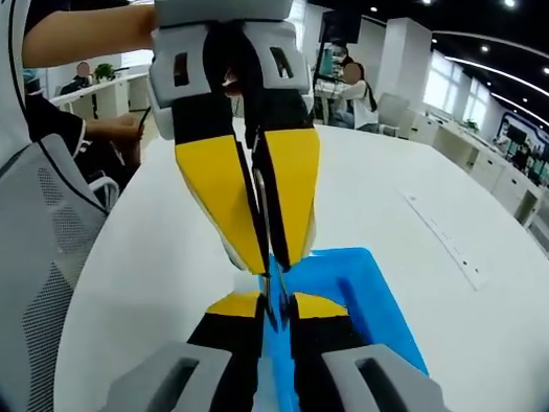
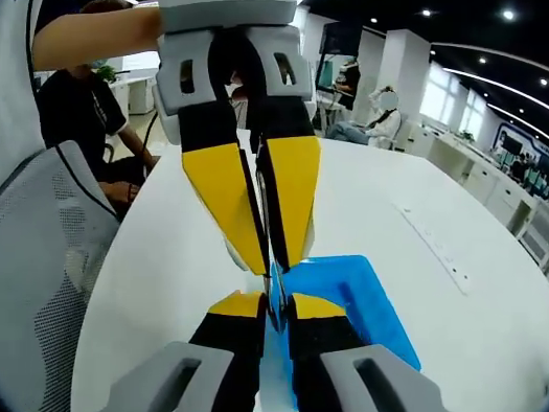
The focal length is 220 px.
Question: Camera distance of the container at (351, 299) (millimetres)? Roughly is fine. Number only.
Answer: 257

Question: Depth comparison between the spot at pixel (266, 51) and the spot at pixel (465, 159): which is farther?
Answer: spot at pixel (465, 159)

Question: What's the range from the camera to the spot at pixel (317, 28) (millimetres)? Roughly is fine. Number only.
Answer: 3245

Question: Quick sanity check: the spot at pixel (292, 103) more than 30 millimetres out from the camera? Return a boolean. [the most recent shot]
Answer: True

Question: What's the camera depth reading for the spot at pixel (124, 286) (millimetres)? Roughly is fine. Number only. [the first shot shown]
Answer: 197

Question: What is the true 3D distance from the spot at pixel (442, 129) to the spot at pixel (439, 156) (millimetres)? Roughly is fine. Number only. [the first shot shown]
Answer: 2179

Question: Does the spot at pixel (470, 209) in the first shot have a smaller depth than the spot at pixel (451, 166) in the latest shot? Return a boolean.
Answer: True

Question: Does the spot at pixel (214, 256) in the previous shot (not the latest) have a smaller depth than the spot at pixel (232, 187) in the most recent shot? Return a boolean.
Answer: False

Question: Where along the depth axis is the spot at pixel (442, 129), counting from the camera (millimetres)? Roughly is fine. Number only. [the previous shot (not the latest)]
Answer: 2224

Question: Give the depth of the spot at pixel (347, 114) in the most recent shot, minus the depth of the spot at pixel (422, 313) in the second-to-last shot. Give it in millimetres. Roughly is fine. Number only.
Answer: 2228

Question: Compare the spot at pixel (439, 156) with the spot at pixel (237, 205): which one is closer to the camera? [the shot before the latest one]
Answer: spot at pixel (237, 205)

